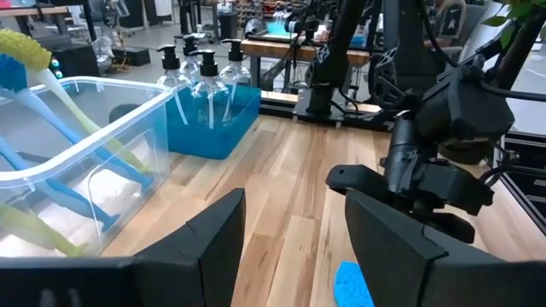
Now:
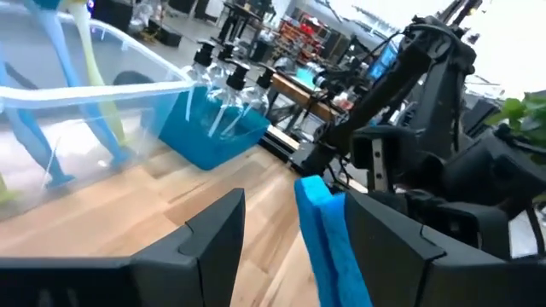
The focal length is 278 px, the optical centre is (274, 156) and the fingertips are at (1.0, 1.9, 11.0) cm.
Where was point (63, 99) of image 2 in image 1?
[73, 156]
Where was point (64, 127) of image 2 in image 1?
[89, 179]
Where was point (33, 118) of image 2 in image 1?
[62, 183]
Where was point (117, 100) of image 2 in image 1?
[116, 136]
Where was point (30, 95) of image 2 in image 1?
[47, 166]
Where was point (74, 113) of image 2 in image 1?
[91, 164]
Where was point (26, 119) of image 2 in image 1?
[57, 187]
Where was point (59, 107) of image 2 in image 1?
[75, 165]
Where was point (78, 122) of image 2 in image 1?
[97, 169]
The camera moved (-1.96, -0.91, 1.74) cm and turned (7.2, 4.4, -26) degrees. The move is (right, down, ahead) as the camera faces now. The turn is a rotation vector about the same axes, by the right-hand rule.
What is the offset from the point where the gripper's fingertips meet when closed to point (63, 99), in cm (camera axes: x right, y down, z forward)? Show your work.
Same point in image 1: (73, 156)
Lens distortion: small
Without the rotation = (73, 156) rotated by (-7.2, -4.4, 26) degrees = (56, 93)
Disparity in x = 56 − 63 = -7 px, too small to triangulate
Depth by eye ≈ 22.6 cm
Right of the camera ≈ -17.5 cm
Down from the camera ≈ -4.7 cm
From the fingertips = (right, down, depth) − fingertips = (-17.5, -4.7, 22.6) − (1.0, 1.9, 11.0) = (-18.5, -6.6, 11.6) cm
If I closed now, would that point be between the fingertips? no
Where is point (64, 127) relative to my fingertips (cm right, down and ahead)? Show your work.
Same point in image 1: (89, 179)
Lens distortion: small
Without the rotation = (89, 179) rotated by (-7.2, -4.4, 26) degrees = (59, 122)
Disparity in x = 59 − 64 = -5 px, too small to triangulate
Depth by eye ≈ 26.4 cm
Right of the camera ≈ -20.3 cm
Down from the camera ≈ -2.8 cm
From the fingertips = (right, down, depth) − fingertips = (-20.3, -2.8, 26.4) − (1.0, 1.9, 11.0) = (-21.3, -4.7, 15.4) cm
If I closed now, would that point be between the fingertips? no
